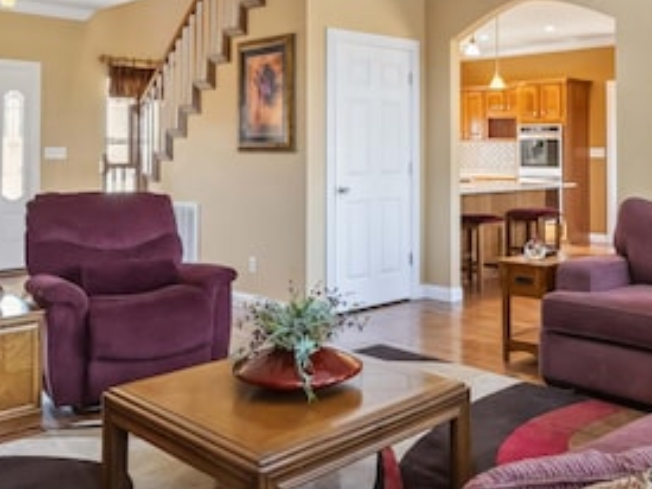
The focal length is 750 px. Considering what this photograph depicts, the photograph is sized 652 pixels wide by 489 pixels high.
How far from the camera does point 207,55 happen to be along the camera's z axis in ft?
20.2

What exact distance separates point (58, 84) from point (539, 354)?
6.01 meters

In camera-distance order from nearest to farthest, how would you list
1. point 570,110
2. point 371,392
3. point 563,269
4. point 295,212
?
point 371,392, point 563,269, point 295,212, point 570,110

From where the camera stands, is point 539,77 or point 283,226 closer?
point 283,226

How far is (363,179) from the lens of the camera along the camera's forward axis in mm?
5631

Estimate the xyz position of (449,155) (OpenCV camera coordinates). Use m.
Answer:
(0.99, -0.71, 5.89)

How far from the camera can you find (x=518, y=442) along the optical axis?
297cm

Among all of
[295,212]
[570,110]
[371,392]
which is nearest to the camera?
[371,392]

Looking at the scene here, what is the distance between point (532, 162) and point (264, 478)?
839 cm

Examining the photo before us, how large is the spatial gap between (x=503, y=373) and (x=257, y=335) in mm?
1878

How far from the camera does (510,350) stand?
4.22 meters

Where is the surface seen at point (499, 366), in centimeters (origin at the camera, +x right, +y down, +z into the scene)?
(95, 66, 407)

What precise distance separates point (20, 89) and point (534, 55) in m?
6.40

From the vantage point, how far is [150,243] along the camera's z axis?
4.16 m

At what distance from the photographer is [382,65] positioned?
18.7 ft

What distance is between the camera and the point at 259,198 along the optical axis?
19.0ft

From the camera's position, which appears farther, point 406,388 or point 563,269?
point 563,269

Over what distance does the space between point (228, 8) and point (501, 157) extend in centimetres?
522

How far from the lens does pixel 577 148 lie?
30.6ft

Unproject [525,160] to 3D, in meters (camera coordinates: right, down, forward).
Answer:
(2.65, -1.12, 9.71)

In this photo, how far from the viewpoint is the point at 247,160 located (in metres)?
5.90

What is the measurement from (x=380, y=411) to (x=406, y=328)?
2.85 metres

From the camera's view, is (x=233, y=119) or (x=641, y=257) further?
(x=233, y=119)
